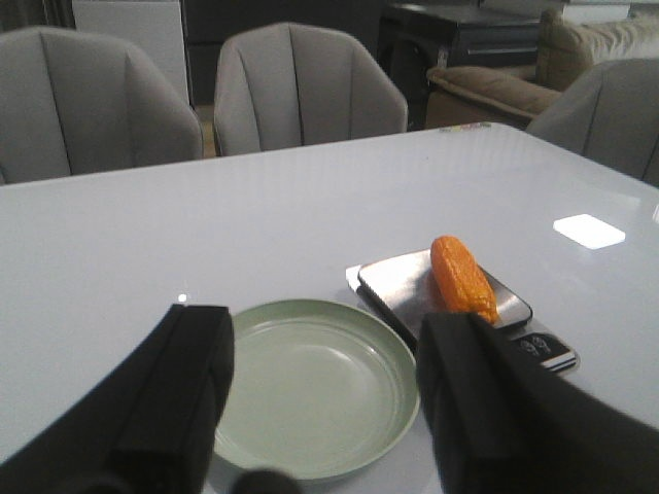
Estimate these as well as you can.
<question>What is the depth value of the spot at [166, 446] (cm)?</question>
<answer>~7.3 cm</answer>
<question>camera distance: the spot at [221, 90] less than the spot at [102, 357]? Reply YES or NO.</question>
<answer>NO</answer>
<question>The spot at [390, 151] further away than the spot at [605, 212]? Reply YES or NO.</question>
<answer>YES</answer>
